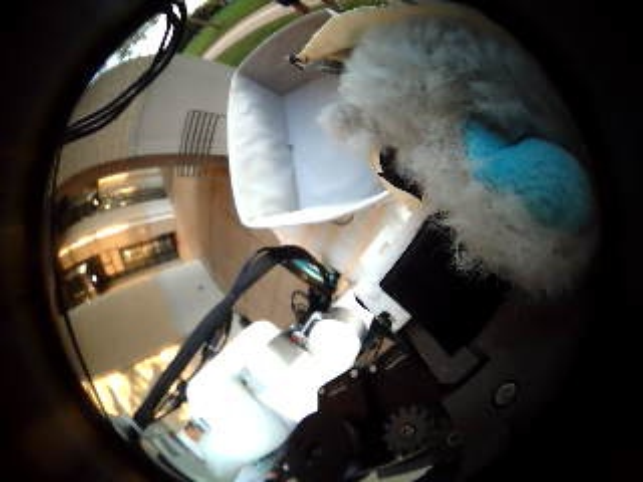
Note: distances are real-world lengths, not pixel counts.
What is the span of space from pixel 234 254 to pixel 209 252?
1194 millimetres

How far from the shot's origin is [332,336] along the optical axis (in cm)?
22.8

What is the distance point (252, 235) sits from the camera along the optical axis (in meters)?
1.81

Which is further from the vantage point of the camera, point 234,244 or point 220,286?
point 220,286

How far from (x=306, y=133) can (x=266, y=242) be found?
1564 millimetres

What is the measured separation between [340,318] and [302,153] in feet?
1.07

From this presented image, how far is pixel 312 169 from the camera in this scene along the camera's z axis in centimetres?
28.6

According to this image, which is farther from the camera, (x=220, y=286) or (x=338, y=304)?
(x=220, y=286)

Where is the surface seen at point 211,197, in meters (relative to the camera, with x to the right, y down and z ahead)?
(-1.894, -0.679, 2.239)

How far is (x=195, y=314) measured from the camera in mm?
2329

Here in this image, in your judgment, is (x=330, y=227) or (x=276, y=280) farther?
(x=276, y=280)

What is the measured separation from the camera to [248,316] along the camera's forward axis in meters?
2.58

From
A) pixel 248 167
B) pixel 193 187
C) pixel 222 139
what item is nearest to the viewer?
pixel 248 167

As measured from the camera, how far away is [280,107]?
28.0 cm

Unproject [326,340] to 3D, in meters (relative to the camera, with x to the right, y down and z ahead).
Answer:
(0.008, 0.171, 0.223)

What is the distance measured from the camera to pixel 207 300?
2732 mm

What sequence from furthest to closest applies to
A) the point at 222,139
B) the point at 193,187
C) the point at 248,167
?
the point at 193,187
the point at 222,139
the point at 248,167

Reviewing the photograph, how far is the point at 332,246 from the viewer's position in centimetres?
31.6

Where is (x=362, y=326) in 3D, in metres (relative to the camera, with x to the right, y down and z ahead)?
(0.077, 0.168, 0.258)

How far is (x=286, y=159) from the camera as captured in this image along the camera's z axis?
0.29m

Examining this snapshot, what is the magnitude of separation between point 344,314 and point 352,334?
0.135ft

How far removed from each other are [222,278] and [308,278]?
3189mm

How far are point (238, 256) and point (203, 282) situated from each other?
202.8 cm
